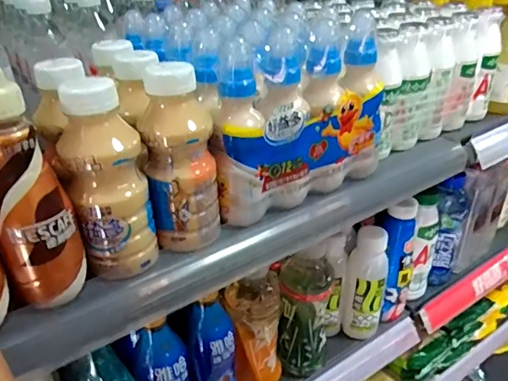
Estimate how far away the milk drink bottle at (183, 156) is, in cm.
37.4
